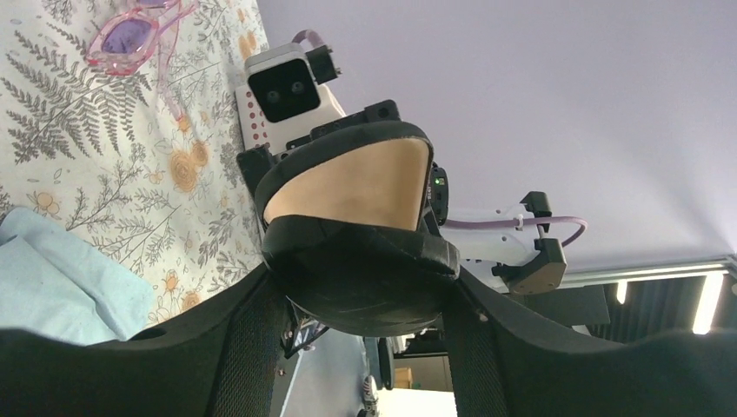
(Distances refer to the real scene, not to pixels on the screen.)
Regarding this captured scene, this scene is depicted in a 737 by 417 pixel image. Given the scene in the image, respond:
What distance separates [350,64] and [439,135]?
233 mm

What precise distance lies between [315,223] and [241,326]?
0.106 feet

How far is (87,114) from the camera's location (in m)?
0.29

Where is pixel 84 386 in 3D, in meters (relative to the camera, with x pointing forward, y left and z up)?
(0.045, 0.035, -0.021)

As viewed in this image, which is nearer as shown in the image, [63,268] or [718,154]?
[63,268]

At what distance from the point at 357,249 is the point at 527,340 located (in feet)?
0.16

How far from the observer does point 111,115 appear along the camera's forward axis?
1.032 ft

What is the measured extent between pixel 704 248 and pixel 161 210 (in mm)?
1107

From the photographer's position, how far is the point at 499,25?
69.0 cm

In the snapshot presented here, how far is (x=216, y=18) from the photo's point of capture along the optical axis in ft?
1.66

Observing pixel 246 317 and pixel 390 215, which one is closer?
pixel 246 317

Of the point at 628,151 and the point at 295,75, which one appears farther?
the point at 628,151

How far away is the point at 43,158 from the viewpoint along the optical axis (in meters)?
0.25

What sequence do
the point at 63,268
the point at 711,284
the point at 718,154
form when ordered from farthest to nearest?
the point at 711,284 > the point at 718,154 > the point at 63,268

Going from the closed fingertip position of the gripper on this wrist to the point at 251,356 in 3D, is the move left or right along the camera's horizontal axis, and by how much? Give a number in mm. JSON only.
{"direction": "left", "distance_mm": 29}

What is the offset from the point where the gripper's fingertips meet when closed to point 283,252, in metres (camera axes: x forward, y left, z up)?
(-0.044, 0.022, 0.007)

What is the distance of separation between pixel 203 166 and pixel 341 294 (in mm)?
383

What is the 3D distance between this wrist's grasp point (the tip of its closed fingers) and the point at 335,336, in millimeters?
729

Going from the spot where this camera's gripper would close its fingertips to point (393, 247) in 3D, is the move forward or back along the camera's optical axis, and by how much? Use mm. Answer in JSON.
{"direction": "back", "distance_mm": 47}

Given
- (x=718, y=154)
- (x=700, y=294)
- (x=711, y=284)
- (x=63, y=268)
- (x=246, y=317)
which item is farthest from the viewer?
(x=700, y=294)

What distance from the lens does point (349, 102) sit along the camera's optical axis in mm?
774

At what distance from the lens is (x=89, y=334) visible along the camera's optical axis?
26.9 centimetres

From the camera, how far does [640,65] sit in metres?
0.70

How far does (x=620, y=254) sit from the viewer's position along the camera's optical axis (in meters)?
0.89

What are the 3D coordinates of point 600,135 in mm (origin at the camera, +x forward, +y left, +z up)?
(768, -476, 159)

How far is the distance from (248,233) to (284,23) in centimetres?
43.9

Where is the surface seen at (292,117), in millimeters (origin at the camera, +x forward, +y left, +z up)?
(267, 56, 68)
